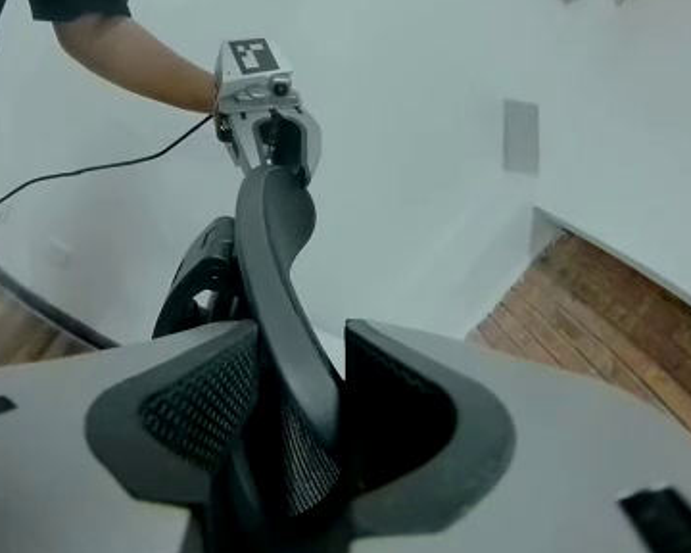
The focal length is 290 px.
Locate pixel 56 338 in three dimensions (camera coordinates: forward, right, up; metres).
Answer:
(0.878, -1.121, -0.344)

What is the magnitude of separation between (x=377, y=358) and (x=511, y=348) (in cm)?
95.6

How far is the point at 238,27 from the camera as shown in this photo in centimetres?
50.8

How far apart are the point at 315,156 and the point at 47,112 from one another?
91.4 centimetres

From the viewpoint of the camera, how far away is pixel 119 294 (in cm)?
84.2

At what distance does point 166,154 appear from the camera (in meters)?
0.64

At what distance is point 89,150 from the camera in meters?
0.59

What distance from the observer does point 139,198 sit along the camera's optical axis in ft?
2.26

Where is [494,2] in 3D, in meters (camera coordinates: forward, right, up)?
(0.578, 0.492, 0.768)

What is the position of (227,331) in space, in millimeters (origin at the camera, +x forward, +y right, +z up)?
(104, -42, -22)

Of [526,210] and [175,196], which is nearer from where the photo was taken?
[175,196]

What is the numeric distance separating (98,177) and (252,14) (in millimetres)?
646

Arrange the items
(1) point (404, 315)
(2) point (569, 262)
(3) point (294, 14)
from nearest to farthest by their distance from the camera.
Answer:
(3) point (294, 14), (2) point (569, 262), (1) point (404, 315)

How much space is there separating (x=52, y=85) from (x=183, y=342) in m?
1.00

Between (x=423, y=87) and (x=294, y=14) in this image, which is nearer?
(x=294, y=14)

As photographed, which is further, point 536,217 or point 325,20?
point 536,217

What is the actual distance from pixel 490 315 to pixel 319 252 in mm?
623

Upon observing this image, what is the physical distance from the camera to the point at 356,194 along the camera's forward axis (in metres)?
0.83

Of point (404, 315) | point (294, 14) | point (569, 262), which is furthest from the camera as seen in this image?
point (404, 315)

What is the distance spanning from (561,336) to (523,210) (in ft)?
1.28

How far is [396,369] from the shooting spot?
0.10 meters

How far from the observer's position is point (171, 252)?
31.12 inches

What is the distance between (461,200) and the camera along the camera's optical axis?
0.90m
